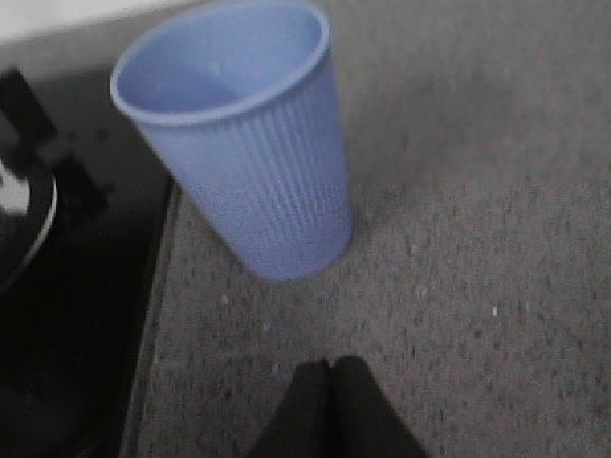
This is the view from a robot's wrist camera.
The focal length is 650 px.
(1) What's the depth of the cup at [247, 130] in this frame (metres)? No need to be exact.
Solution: Approx. 0.21 m
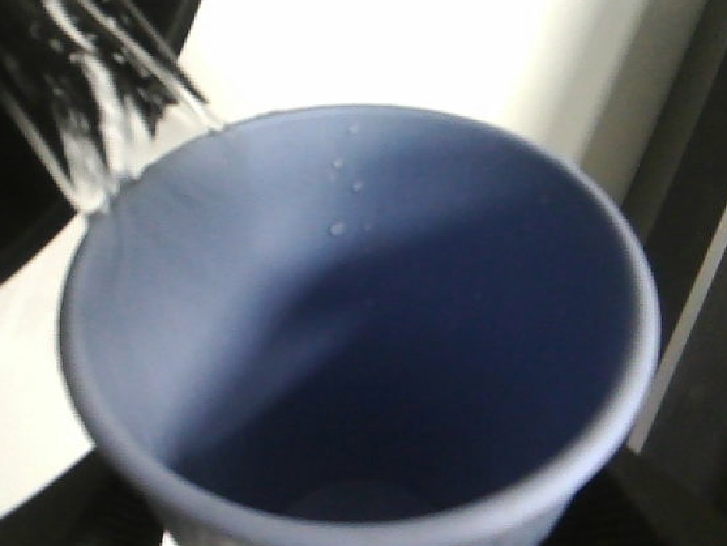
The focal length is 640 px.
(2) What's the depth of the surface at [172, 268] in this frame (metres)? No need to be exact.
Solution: Approx. 0.13 m
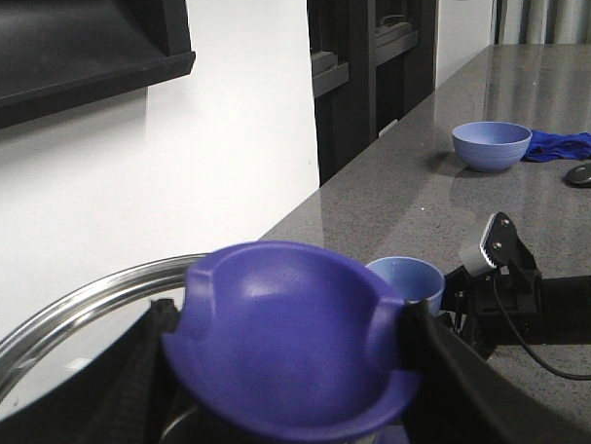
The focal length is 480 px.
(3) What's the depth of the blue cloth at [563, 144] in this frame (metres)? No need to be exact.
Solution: Approx. 0.99 m
